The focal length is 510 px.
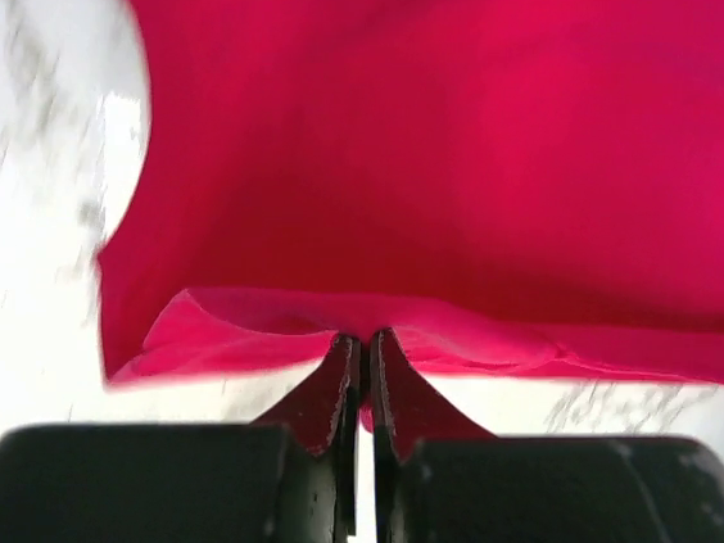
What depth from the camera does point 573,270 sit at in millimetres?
283

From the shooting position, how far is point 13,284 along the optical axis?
283mm

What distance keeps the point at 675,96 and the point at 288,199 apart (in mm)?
218

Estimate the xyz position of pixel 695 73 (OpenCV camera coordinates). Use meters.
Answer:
(0.181, -0.107, 0.266)

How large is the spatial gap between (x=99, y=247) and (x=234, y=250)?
86mm

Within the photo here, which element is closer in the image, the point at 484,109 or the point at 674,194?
the point at 484,109

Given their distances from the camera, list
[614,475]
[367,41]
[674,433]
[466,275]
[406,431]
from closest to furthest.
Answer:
[614,475]
[406,431]
[367,41]
[466,275]
[674,433]

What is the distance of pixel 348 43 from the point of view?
24.9cm

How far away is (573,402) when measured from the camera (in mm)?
429

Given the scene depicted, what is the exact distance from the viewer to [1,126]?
0.25 m

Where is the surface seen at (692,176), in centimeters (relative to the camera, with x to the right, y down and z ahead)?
(19.3, -5.5, 28.7)

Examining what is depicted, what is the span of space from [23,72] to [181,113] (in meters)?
0.08

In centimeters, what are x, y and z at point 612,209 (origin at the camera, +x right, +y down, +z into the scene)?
(14.2, -3.5, 28.0)

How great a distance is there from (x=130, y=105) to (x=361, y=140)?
0.405 feet

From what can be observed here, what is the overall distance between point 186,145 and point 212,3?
7.0 cm

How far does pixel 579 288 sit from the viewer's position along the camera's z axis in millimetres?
287

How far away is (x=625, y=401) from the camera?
0.45m

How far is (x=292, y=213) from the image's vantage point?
0.26m

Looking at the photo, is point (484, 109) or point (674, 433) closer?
point (484, 109)

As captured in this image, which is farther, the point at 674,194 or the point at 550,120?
the point at 674,194

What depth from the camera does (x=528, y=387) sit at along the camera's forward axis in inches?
16.08

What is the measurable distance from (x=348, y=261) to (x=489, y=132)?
0.323 ft

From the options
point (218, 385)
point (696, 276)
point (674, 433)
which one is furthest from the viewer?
point (674, 433)
